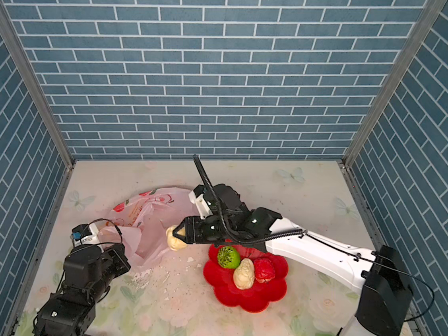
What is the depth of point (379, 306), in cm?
44.1
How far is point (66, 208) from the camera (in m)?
1.093
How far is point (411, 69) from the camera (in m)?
0.920
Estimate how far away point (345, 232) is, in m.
1.035
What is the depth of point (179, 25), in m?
0.855
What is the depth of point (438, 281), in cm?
81.7
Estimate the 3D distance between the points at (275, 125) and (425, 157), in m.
0.483
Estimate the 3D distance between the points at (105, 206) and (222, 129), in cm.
53.4
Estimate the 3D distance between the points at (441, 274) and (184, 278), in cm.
71.8
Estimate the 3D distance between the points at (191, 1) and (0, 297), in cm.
98.7
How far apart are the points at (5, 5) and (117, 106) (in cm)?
40.9
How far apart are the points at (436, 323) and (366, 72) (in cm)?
78.6
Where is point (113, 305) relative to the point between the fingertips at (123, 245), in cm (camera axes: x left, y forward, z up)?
5.4, 9.2, -19.5
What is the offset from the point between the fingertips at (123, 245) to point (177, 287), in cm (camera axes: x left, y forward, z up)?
-13.2, 12.5, -15.1
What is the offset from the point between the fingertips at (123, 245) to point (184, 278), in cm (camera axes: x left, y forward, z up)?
-15.1, 14.9, -13.1
